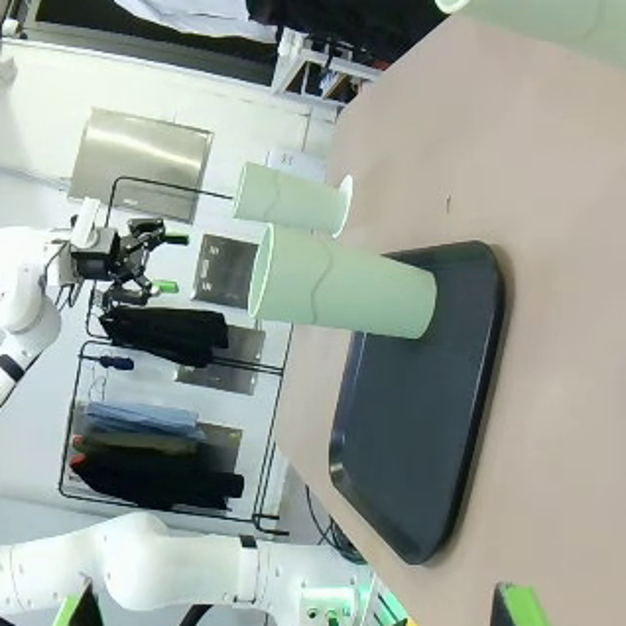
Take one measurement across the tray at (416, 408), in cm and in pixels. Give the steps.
Physical span ≈ 26.6 cm
Opposite edges: (383, 538), (448, 244)
Apparent span = √((448 - 383)² + (538 - 244)²) = 301 px
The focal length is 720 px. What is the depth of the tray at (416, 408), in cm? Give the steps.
Depth = focal length · physical span / apparent span = 720 · 26.6 / 301 = 63.6 cm
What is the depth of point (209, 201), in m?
4.284
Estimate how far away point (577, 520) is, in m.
0.383
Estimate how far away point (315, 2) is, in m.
2.201
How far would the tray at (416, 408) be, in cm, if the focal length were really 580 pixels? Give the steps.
Depth = focal length · physical span / apparent span = 580 · 26.6 / 301 = 51.3 cm
